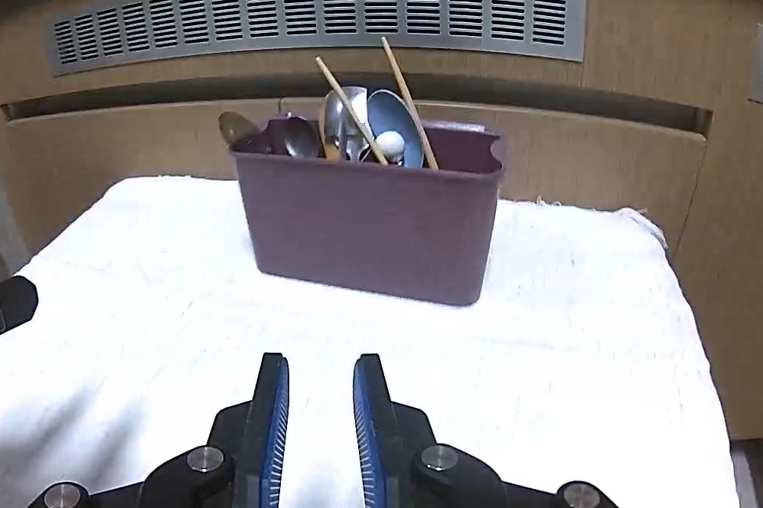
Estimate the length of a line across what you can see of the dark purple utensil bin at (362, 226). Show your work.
Real size: about 17.7 cm
Opposite edges: (241, 192), (493, 221)
Apparent size = sqrt((493 - 241)^2 + (221 - 192)^2) = 254 px
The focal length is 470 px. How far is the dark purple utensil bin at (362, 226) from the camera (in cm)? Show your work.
Distance from the camera = focal length * real size / apparent size = 470 * 17.7 / 254 = 32.8 cm
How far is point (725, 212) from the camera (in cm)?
37.0
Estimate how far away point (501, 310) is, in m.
0.32
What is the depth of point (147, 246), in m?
0.43
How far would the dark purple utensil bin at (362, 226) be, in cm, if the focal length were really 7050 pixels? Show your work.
Distance from the camera = focal length * real size / apparent size = 7050 * 17.7 / 254 = 491.3 cm
